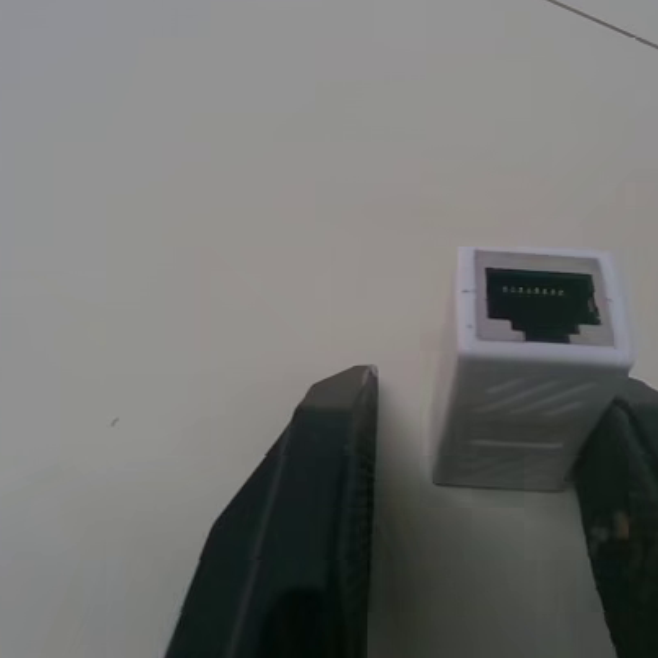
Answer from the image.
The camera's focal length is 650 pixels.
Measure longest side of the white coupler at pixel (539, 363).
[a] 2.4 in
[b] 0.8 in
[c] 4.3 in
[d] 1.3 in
[d]
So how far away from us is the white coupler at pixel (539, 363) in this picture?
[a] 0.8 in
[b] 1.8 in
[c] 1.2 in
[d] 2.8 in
[d]
